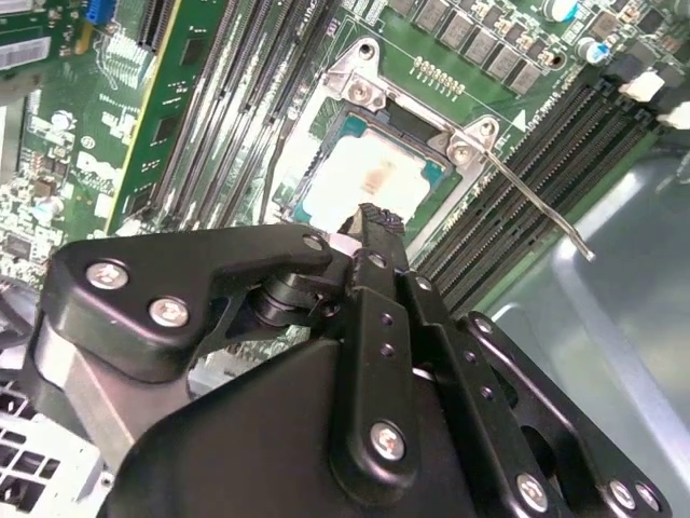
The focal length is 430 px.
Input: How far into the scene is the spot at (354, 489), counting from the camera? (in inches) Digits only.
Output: 2.3
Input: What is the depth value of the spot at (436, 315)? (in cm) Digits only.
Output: 11.2
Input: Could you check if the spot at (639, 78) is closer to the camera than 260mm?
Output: Yes.
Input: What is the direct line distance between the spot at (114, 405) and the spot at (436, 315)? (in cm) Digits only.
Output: 7.7
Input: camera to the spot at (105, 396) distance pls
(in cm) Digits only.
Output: 6.1
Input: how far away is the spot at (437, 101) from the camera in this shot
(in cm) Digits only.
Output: 16.4
